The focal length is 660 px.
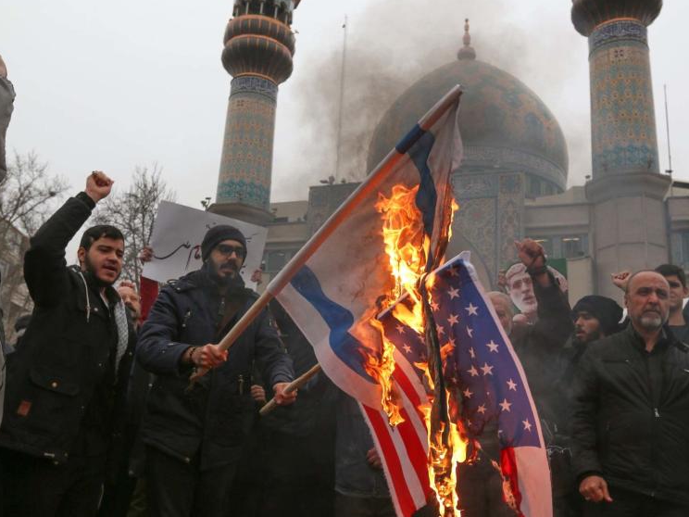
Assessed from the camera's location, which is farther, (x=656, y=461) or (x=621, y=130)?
(x=621, y=130)

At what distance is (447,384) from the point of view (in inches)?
98.5

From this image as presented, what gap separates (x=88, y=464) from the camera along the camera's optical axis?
3208 mm

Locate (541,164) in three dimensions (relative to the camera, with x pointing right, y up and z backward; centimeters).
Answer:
(858, 409, -2837)

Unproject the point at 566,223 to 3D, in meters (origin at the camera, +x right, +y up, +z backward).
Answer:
(6.55, 1.03, -19.13)

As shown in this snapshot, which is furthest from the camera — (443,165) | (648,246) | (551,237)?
(551,237)

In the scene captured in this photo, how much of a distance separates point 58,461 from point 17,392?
374 millimetres

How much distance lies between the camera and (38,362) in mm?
3090

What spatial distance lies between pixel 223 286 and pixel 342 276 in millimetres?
1001

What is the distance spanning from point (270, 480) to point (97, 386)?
3.92 feet

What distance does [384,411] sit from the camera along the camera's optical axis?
2.71 meters

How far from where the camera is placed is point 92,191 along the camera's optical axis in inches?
122

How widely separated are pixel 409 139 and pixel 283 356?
1493 mm

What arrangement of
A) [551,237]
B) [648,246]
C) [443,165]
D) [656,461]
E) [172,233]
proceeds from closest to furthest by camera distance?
[443,165] → [656,461] → [172,233] → [648,246] → [551,237]

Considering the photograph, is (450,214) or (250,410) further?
(250,410)

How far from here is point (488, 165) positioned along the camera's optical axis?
86.8 feet

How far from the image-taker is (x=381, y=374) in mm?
2679

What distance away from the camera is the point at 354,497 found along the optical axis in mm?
3660

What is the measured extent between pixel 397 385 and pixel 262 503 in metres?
1.66

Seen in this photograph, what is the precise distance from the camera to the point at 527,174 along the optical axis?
90.0ft

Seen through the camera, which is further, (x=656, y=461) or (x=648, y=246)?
(x=648, y=246)

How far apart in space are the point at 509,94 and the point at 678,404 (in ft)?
88.8

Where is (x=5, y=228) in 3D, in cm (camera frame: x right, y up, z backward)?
(-1297, 113, -2601)
